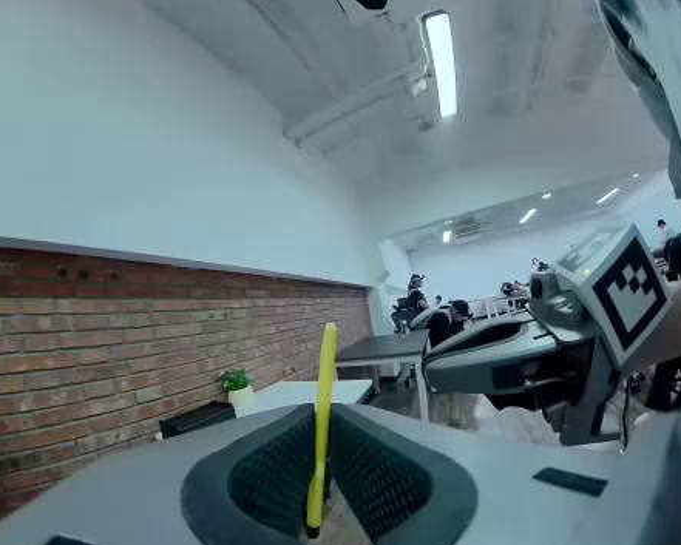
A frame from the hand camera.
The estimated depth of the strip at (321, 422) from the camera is 92 mm.
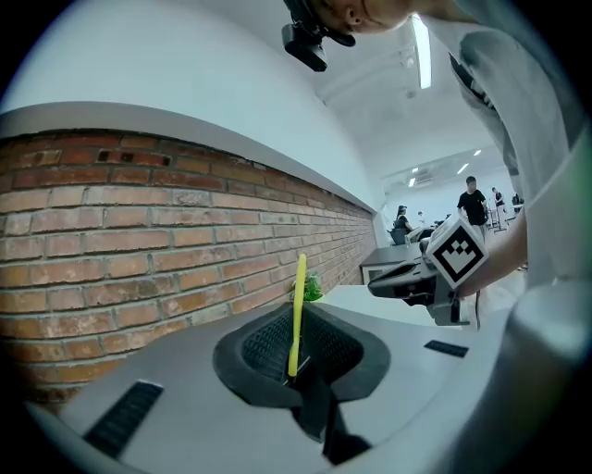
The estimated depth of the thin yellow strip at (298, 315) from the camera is 99 mm.
